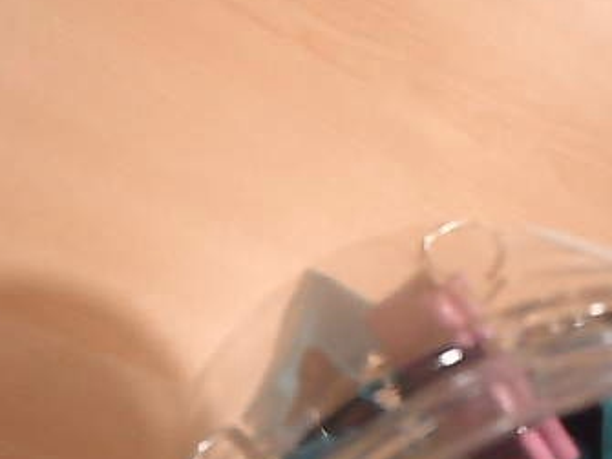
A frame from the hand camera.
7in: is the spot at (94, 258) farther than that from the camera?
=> Yes
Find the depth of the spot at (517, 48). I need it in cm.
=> 32.9cm
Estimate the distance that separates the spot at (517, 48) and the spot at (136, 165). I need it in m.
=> 0.157m
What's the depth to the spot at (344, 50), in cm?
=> 30.2cm
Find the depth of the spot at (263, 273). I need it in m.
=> 0.277m
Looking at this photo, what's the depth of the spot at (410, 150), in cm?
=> 30.5cm
